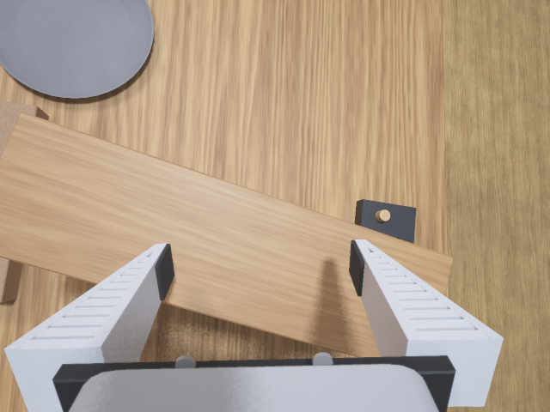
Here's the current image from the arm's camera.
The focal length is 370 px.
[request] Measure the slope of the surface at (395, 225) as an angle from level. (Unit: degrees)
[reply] 0
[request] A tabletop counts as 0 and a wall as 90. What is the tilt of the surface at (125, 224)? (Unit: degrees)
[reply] 0
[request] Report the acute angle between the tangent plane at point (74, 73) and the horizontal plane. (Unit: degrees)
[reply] 0
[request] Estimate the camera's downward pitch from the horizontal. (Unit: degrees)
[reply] 77
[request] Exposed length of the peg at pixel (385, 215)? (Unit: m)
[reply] 0.009
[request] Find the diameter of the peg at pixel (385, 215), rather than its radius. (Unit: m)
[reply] 0.011
